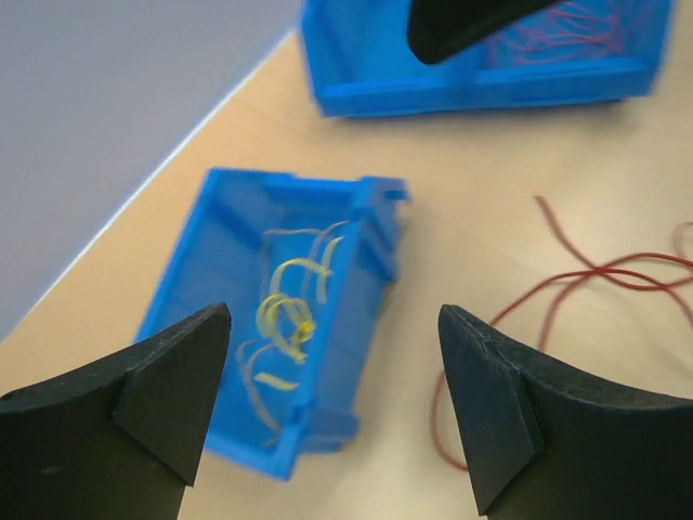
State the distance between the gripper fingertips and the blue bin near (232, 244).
25 cm

